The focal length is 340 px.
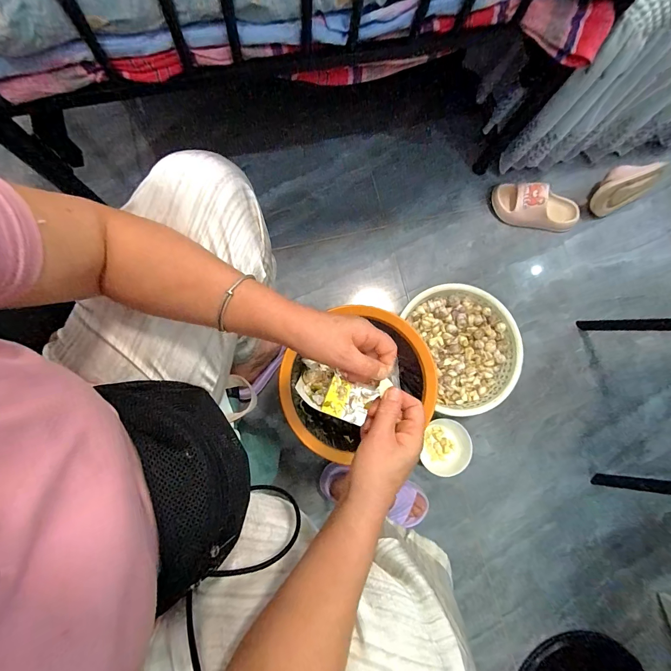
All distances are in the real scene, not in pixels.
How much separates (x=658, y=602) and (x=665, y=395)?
0.47m

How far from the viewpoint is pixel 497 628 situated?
0.76 m

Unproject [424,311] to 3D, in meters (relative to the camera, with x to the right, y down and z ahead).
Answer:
(0.208, -0.056, 0.800)

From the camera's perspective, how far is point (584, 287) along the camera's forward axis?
0.92 meters

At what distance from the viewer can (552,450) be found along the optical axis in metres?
0.83

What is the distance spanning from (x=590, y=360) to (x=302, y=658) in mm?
943

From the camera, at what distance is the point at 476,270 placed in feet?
2.98

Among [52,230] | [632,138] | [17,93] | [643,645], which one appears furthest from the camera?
[632,138]

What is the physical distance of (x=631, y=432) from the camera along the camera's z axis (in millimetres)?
847

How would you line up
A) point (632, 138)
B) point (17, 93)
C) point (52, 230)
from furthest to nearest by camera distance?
point (632, 138), point (17, 93), point (52, 230)

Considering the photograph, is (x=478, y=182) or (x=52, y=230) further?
(x=478, y=182)

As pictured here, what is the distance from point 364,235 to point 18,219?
0.75 metres

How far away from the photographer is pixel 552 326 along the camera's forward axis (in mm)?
896

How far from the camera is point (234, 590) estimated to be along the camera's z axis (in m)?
0.36

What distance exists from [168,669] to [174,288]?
15.03 inches

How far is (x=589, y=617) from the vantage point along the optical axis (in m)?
0.76

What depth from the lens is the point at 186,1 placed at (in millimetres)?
390

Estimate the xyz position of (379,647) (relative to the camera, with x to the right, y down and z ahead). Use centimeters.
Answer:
(4.0, 28.6, 31.3)

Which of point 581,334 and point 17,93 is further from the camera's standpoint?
point 581,334

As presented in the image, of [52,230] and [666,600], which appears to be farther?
[666,600]

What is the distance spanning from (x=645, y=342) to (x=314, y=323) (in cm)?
99.1

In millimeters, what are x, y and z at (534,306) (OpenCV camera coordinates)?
(527, -77, 903)

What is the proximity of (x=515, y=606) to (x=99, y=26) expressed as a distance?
4.060 feet
